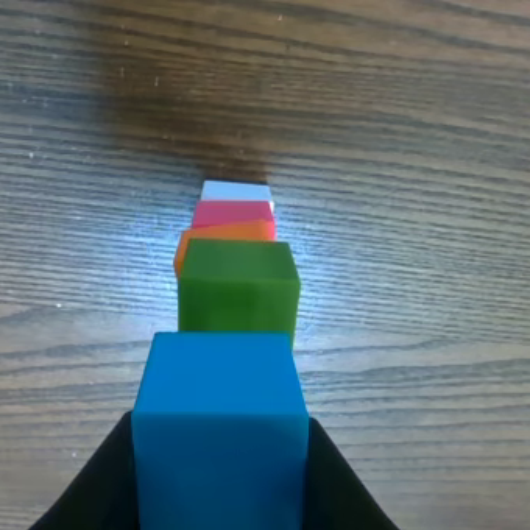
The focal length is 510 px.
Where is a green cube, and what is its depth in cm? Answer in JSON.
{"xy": [240, 282], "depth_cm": 10.3}
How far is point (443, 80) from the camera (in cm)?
18.5
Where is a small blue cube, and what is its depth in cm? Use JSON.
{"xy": [219, 418], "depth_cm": 7.6}
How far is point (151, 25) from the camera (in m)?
0.180
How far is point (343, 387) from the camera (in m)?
0.237
